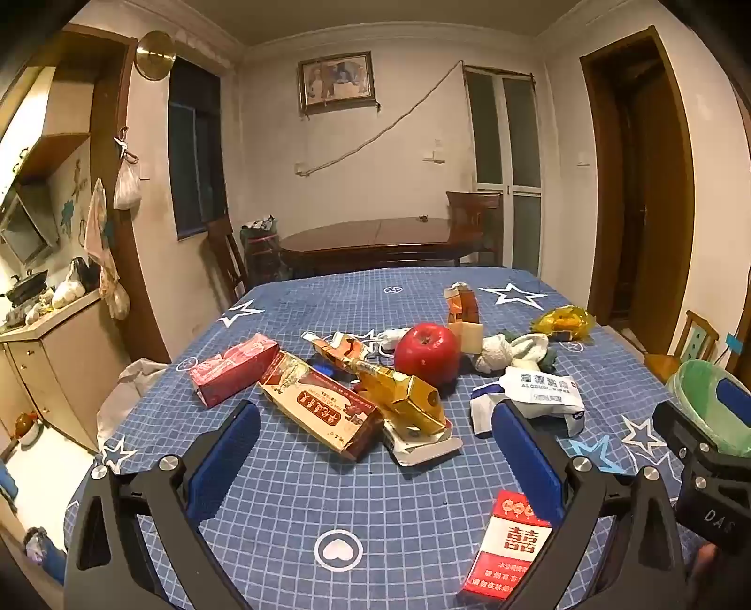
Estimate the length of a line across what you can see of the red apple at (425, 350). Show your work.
Actual size ≈ 7.4 cm
Edges: (400, 339), (458, 364)
Apparent size = √((458 − 400)² + (364 − 339)²) = 63 px
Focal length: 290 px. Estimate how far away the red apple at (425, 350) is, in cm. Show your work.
Depth = focal length × actual size / apparent size = 290 × 7.4 / 63 = 34.1 cm
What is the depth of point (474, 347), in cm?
33.8
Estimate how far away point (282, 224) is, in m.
2.113
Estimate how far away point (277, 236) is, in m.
2.015
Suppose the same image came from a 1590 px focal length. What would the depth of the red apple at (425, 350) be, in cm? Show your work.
Depth = focal length × actual size / apparent size = 1590 × 7.4 / 63 = 186.8 cm
